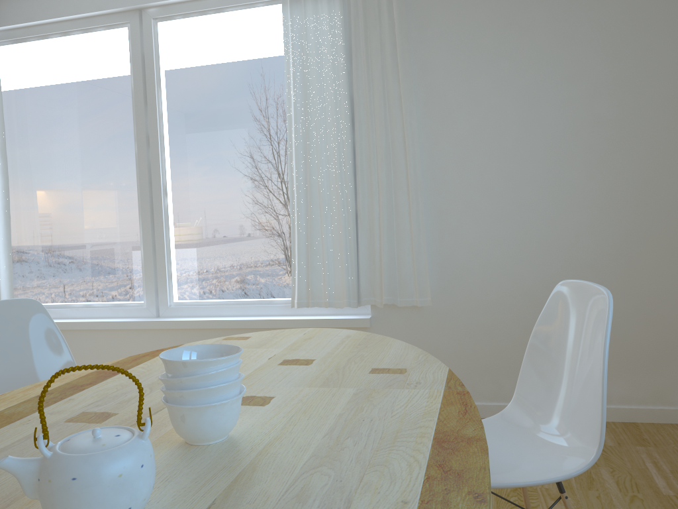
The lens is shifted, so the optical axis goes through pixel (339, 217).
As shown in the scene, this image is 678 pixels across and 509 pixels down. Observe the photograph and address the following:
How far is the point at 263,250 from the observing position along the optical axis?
350 cm

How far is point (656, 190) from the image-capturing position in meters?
2.90

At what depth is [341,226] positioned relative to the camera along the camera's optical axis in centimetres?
315

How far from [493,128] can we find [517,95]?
21 centimetres

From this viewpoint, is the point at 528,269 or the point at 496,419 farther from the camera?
the point at 528,269

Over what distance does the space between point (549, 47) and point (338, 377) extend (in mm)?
2291

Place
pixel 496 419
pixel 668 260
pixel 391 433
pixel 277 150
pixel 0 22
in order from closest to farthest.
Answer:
pixel 391 433, pixel 496 419, pixel 668 260, pixel 277 150, pixel 0 22

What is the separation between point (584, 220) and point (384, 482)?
2456 mm

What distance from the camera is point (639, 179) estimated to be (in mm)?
2914

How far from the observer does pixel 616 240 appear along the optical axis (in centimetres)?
295

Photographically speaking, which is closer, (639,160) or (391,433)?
(391,433)

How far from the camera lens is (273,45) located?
3464mm

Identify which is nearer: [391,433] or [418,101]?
[391,433]

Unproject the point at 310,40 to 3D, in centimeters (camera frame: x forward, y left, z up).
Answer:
(323, 16, 98)

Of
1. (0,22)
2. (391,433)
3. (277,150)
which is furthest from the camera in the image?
(0,22)

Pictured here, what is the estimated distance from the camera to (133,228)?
12.2ft

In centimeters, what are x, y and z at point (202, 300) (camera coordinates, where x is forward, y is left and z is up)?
(361, 84, -51)

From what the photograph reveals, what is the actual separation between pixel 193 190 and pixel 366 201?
1.14 meters

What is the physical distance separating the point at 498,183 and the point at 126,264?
2.34 m

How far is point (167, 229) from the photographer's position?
364 centimetres

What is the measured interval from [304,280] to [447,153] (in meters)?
1.04

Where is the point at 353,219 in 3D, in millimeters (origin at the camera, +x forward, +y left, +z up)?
(3159, -77, -8)

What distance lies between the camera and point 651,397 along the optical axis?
2.92 meters
